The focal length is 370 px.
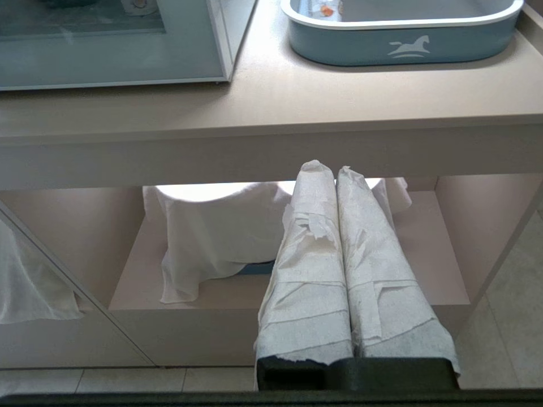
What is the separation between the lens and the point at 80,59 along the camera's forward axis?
1.623 feet

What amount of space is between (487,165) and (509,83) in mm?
107

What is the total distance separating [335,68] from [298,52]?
70mm

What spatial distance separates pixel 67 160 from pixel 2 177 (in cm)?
12.0

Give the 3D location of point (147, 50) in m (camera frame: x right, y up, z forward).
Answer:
(-0.154, 0.193, 0.476)

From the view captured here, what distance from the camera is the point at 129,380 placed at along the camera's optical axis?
1.14 meters

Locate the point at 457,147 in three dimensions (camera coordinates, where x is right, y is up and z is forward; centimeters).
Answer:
(23.6, 7.2, 45.1)

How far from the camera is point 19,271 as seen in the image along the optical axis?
853 millimetres

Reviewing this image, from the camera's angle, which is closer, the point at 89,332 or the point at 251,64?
the point at 251,64

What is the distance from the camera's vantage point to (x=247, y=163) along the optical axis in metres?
0.49

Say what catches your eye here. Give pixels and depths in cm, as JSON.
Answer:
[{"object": "counter", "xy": [278, 113], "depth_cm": 45.7}]

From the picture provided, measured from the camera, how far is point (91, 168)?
20.71 inches

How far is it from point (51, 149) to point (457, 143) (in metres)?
0.52

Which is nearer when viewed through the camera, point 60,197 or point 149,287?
point 60,197

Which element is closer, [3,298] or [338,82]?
[338,82]

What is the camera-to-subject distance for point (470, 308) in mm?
772

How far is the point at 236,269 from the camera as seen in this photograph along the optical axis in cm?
84.8

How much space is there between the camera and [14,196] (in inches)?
24.66
